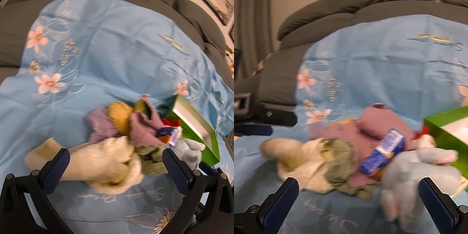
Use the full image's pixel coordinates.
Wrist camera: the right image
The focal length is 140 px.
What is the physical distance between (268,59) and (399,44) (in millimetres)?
969

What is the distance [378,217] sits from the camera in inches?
7.21

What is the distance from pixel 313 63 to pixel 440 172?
1.992 feet

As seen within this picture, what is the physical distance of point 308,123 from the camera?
50.3 centimetres

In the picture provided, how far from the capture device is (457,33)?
10.54 inches

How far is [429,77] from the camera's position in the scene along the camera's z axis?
1.116ft

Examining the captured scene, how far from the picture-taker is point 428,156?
0.461 ft

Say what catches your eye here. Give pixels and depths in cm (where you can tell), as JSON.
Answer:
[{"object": "grey plush toy", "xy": [415, 177], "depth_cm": 12.0}, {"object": "small cream packet", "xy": [461, 183]}, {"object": "green cloth", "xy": [341, 164]}, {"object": "blue carton", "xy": [383, 152], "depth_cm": 18.3}]

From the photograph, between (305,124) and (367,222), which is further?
(305,124)

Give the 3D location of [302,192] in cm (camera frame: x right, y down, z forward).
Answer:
(-10.2, 14.9, 24.7)

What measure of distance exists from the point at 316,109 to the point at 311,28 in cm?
55.5

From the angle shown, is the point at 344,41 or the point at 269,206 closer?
the point at 269,206

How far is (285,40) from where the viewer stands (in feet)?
3.025

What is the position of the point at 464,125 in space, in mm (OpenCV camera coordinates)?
(318, 12, 309)

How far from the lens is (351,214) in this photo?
19.6 cm

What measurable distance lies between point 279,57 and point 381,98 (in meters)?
0.741

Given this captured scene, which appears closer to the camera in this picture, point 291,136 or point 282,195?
point 282,195

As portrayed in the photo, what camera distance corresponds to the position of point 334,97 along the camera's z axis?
1.945ft
